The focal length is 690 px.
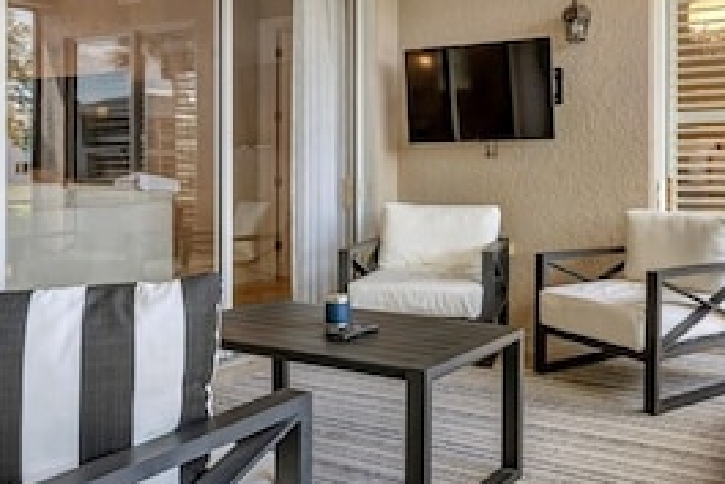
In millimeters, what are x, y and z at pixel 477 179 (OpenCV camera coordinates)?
(787, -420, 4477)

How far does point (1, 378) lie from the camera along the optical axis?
1386mm

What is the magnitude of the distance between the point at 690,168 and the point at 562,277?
1022 mm

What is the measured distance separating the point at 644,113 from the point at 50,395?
10.8 feet

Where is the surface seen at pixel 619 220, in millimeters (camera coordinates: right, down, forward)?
(1540, -121, 3867)

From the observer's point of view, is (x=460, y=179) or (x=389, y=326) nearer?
(x=389, y=326)

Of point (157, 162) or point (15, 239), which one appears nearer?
point (15, 239)

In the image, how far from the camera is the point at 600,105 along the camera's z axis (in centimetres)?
385

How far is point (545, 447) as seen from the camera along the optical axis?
261 cm

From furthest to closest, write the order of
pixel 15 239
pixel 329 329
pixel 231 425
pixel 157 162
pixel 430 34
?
1. pixel 430 34
2. pixel 157 162
3. pixel 15 239
4. pixel 329 329
5. pixel 231 425

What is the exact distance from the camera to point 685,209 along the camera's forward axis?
3766mm

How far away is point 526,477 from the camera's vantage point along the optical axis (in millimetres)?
2400

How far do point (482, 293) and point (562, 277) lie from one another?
76 cm

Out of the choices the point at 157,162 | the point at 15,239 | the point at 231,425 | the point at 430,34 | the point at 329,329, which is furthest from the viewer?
the point at 430,34

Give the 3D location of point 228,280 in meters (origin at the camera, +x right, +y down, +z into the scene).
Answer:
(-0.65, 0.17, 4.05)

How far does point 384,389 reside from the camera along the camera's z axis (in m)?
3.43

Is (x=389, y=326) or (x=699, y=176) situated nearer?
(x=389, y=326)

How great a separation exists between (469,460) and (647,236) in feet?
5.24

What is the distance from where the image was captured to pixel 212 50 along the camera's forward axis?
383cm

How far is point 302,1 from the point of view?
4231 mm

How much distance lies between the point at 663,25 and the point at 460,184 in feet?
5.50

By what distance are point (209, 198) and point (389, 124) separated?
1.42 metres

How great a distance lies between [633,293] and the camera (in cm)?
317
